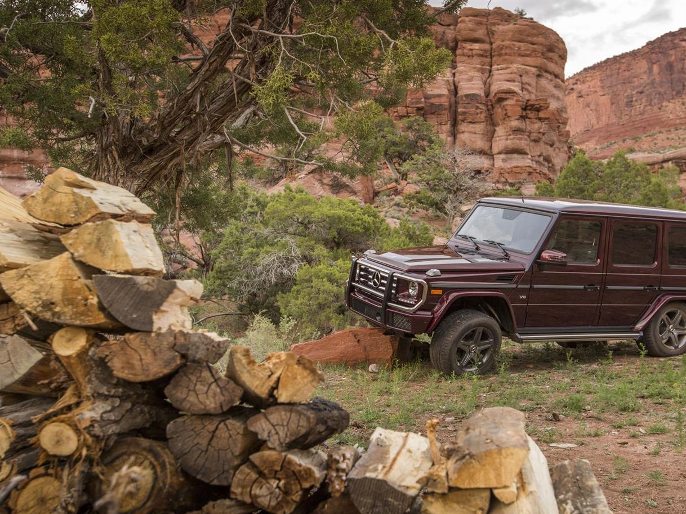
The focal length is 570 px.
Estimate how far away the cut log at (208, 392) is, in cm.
259.6
